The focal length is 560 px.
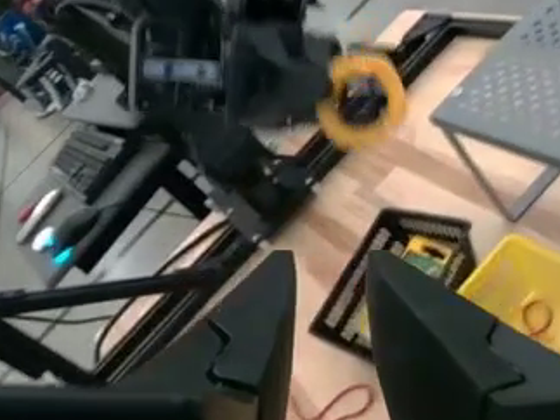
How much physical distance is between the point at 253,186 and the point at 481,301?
377 millimetres

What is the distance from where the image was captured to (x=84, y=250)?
1.062m

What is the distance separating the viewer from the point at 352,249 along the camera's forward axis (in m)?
0.679

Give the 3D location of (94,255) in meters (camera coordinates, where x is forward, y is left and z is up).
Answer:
(1.081, 0.354, -0.087)

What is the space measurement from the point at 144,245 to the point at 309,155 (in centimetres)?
204.6

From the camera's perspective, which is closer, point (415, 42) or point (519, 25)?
point (519, 25)

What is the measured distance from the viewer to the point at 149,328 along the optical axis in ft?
2.710

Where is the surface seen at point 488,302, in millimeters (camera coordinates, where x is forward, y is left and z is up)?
(480, -175, -78)

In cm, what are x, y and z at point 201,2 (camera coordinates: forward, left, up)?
(40.2, 5.7, 15.1)

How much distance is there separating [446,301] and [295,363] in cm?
56.2

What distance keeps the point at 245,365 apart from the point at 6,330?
2.395ft

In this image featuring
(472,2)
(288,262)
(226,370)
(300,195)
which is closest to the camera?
(226,370)

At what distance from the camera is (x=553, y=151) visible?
0.369 m

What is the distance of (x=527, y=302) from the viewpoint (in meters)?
0.483

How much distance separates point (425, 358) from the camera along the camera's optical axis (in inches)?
2.98

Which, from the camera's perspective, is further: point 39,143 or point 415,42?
point 39,143

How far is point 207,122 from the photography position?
2.346 feet

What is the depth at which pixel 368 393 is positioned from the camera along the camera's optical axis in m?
0.539

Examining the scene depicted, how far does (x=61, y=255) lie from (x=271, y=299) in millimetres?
1070

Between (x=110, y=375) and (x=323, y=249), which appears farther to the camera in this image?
(x=110, y=375)

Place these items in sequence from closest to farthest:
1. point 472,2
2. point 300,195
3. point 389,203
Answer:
point 389,203
point 300,195
point 472,2

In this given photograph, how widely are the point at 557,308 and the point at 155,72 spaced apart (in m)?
0.366

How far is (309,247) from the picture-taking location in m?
0.733
